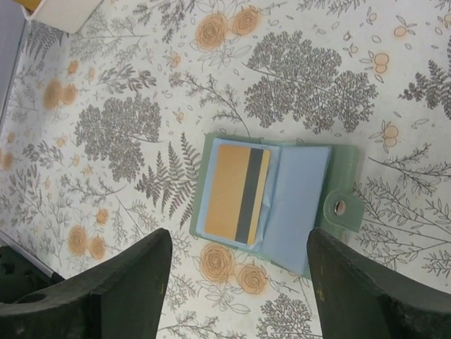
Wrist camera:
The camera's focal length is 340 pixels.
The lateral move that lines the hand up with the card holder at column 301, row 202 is 0.050 m right.
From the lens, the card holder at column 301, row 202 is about 0.274 m away.
